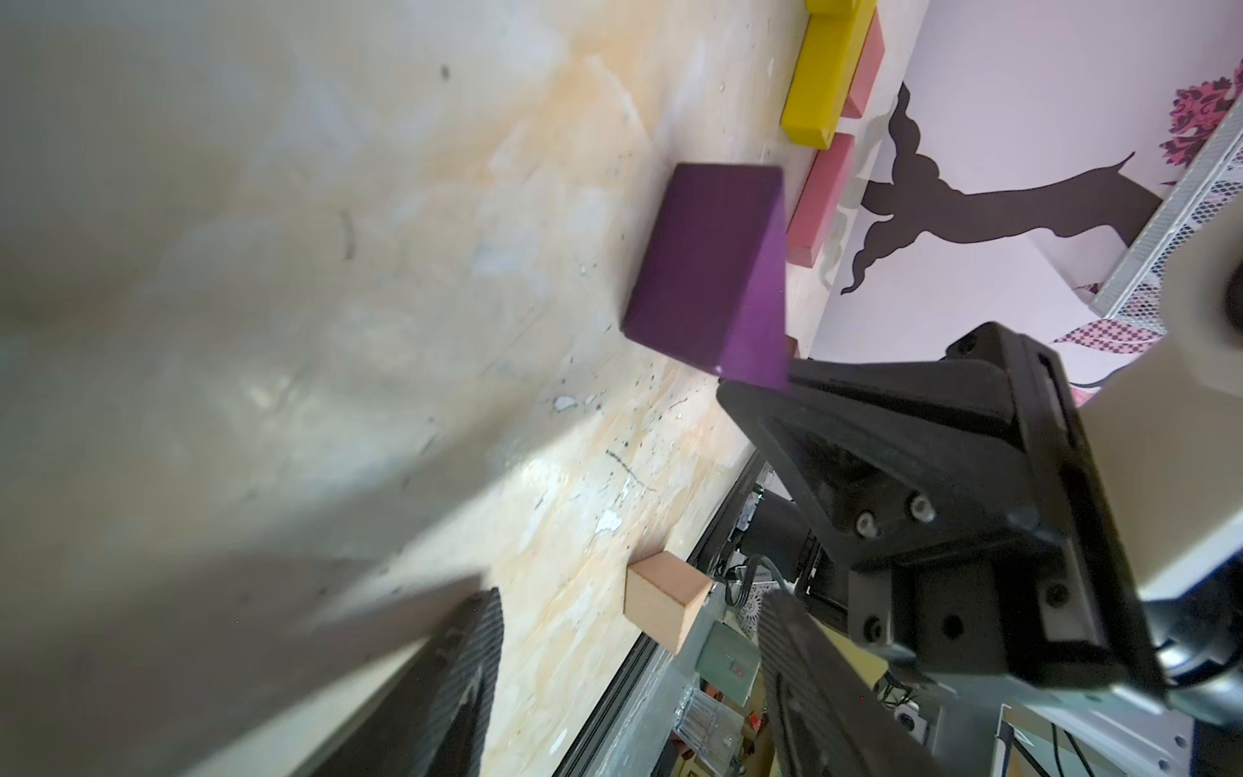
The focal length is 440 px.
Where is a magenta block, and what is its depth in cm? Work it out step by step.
Location: (705, 311)
Edge pixels: (639, 273), (784, 277)
Size in the image = sqrt((784 - 639)^2 + (277 - 273)^2) = 145 px
True size: about 3.3 cm
Distance from the camera = focal length * true size / size in the image = 440 * 3.3 / 145 = 10.0 cm
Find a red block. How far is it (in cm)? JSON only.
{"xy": [830, 168], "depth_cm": 23.0}
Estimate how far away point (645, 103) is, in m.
0.087
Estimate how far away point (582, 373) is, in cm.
10.3
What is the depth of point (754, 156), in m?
0.153
